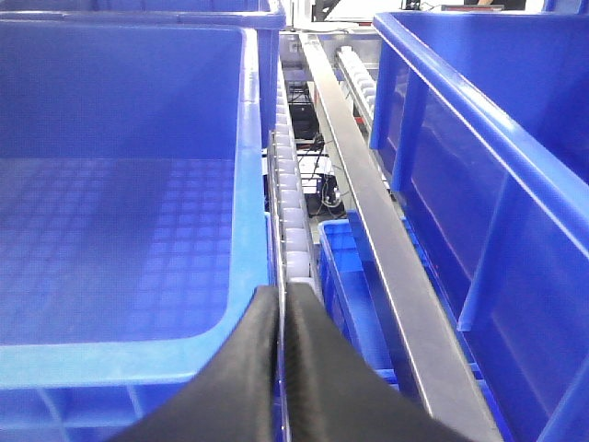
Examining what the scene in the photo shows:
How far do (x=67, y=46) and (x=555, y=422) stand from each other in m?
0.51

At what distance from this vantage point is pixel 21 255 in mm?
416

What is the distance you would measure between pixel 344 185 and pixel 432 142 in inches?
4.26

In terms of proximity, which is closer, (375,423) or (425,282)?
(375,423)

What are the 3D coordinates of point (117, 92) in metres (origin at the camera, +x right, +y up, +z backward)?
(-0.183, 0.119, -0.503)

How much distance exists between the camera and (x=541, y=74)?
561 millimetres

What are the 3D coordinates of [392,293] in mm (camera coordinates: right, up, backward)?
(82, -70, -345)

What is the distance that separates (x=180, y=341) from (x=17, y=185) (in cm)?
43.8

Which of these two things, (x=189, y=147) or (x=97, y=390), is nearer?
(x=97, y=390)

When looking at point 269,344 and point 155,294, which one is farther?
point 155,294

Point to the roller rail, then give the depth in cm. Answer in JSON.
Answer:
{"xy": [293, 212], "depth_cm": 50.5}

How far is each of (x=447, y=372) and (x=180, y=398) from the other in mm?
268

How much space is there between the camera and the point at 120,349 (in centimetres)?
15.3

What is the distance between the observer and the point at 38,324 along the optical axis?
0.35 metres

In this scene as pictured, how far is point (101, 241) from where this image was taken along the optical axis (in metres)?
0.43

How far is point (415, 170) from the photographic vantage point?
469 mm

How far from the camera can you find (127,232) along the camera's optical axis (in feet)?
1.46

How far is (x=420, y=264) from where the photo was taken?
0.37 metres
